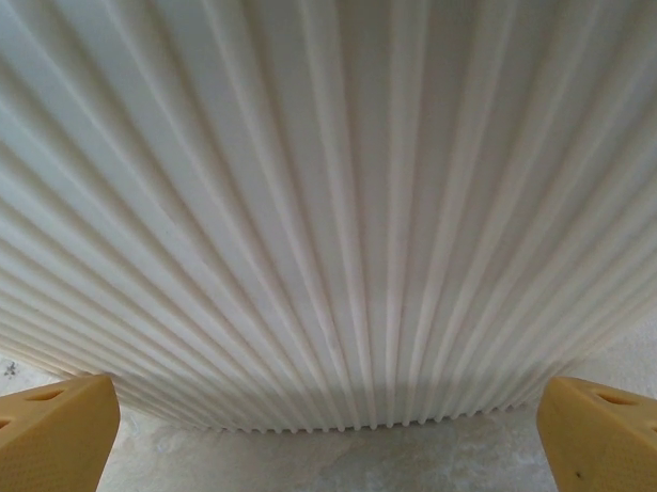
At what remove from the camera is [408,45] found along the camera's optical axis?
0.131ft

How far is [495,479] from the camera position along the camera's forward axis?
126mm

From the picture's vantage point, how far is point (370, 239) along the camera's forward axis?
0.199 feet

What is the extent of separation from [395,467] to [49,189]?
4.86 inches

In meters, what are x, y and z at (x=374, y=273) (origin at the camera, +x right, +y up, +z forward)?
(0.007, -0.004, 0.067)

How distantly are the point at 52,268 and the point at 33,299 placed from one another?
1.2 centimetres

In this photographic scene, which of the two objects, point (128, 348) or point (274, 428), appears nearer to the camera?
point (128, 348)

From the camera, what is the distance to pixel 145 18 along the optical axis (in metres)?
0.038

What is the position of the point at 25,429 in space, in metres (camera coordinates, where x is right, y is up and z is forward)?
(-0.050, -0.030, 0.068)

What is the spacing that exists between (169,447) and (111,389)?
2.47 inches

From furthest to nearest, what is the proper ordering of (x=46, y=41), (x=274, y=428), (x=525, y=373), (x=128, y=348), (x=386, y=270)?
(x=274, y=428) → (x=525, y=373) → (x=128, y=348) → (x=386, y=270) → (x=46, y=41)

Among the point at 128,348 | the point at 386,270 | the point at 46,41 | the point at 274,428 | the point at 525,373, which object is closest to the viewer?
the point at 46,41

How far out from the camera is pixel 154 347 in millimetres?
88

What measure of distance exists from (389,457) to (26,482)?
0.099 metres

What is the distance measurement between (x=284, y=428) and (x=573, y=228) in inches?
4.33

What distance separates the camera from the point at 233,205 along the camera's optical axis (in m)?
0.055

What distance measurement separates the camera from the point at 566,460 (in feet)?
0.278

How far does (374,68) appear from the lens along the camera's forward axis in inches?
1.63

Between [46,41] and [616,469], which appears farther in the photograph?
[616,469]

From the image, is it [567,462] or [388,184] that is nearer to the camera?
[388,184]

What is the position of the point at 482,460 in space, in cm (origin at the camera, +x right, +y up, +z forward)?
(4.7, -6.6, 13.0)

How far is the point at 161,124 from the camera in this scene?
46mm
